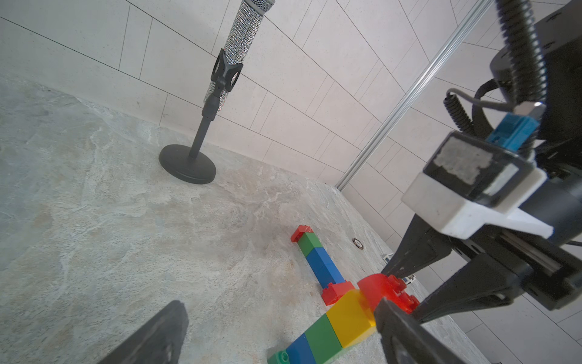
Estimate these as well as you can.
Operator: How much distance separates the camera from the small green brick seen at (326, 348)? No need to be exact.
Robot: 203 mm
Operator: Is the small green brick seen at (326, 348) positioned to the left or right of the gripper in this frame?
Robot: right
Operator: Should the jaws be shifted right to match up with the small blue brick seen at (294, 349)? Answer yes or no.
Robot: yes
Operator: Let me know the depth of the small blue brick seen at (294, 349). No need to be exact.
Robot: 230 mm
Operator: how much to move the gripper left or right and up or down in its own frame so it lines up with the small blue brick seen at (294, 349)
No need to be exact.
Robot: right: 13 mm, down: 166 mm
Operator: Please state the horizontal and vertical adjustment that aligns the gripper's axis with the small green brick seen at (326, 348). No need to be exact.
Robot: right: 43 mm, down: 134 mm
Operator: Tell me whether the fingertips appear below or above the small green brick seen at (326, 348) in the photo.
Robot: above
